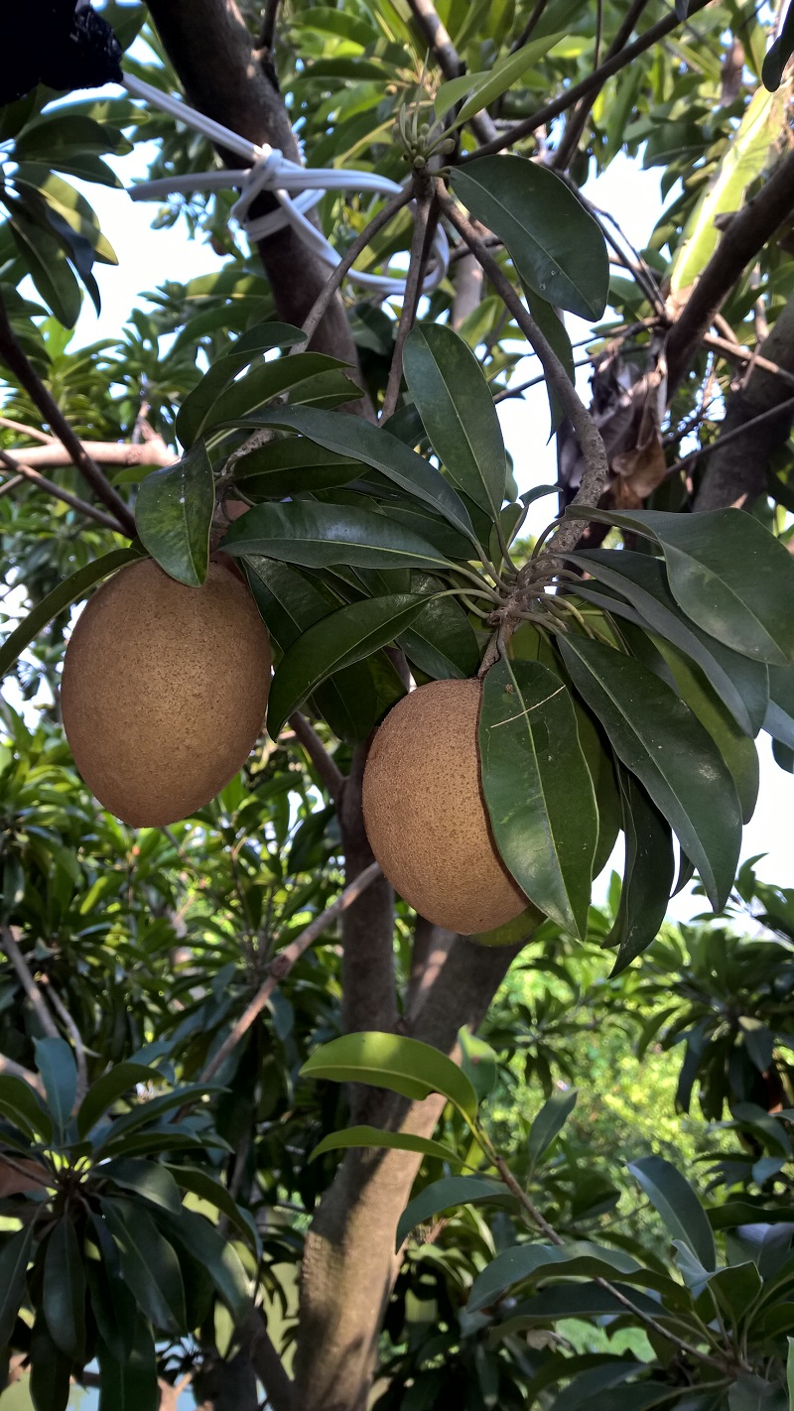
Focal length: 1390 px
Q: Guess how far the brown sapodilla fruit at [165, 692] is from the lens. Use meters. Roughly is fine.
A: 0.44 m
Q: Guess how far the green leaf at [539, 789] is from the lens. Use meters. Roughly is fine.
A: 0.41 m
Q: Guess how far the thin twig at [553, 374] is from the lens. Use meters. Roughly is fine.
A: 0.46 m
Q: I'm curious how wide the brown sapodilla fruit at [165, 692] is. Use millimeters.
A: 66 mm
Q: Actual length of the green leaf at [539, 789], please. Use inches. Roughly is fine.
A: 3 in
